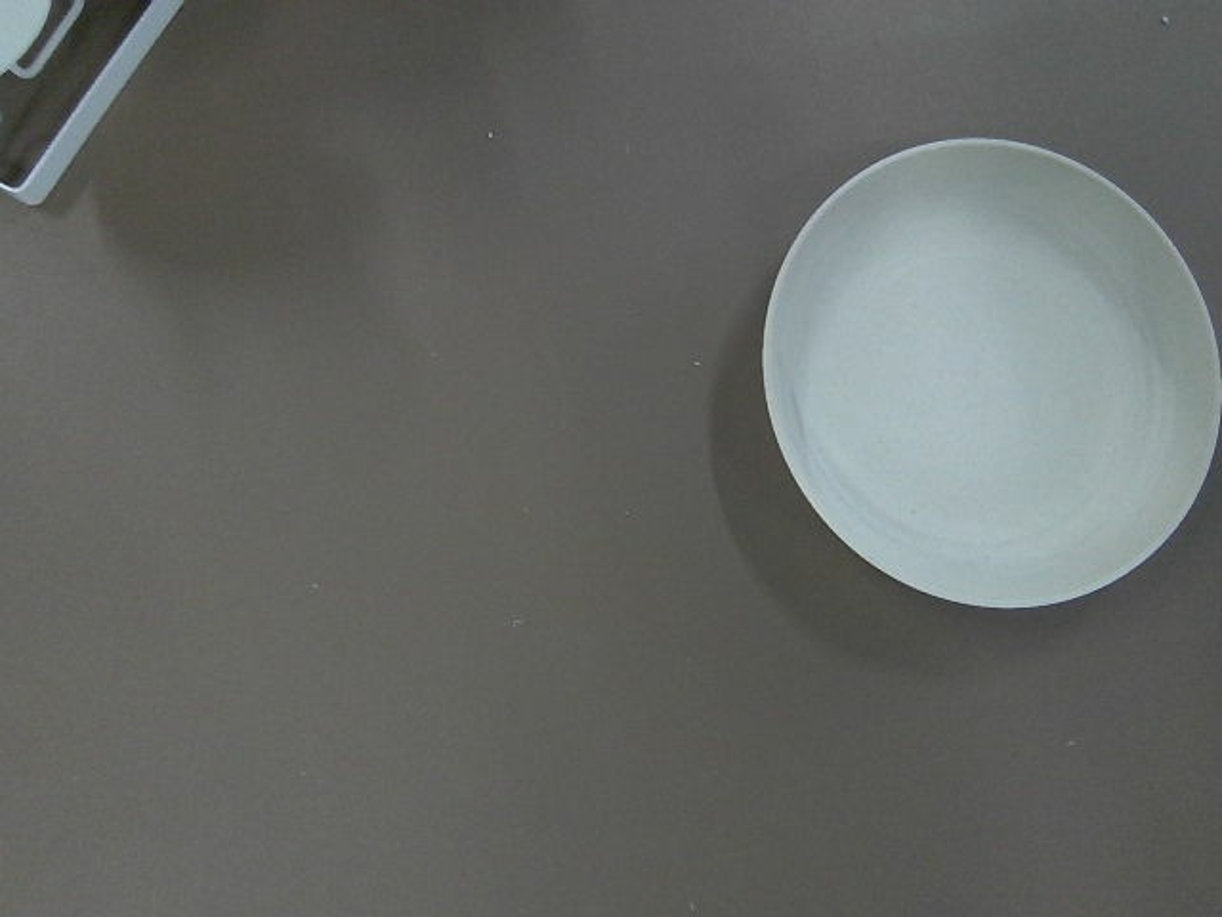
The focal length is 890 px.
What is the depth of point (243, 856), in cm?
34.1
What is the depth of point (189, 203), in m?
0.37
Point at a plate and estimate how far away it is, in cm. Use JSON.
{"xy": [993, 373], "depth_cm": 39.5}
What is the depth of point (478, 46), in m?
0.39
